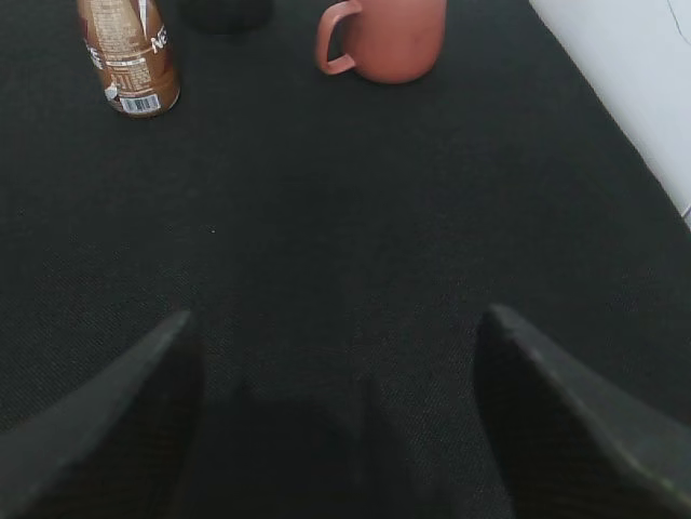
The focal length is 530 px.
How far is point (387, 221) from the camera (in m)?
0.362
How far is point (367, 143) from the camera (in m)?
0.397
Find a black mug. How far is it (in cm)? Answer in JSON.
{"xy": [214, 16], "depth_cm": 47.3}
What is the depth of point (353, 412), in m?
0.295
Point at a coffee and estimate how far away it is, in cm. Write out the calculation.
Position in the image: (125, 35)
Opposite edges: (93, 63), (167, 45)
Size in the image = √((167 - 93)² + (63 - 45)²) = 76 px
Actual size ≈ 5.4 cm
Distance from the camera = focal length · actual size / size in the image = 530 · 5.4 / 76 = 37.7 cm
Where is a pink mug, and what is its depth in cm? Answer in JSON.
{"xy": [392, 37], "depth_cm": 42.5}
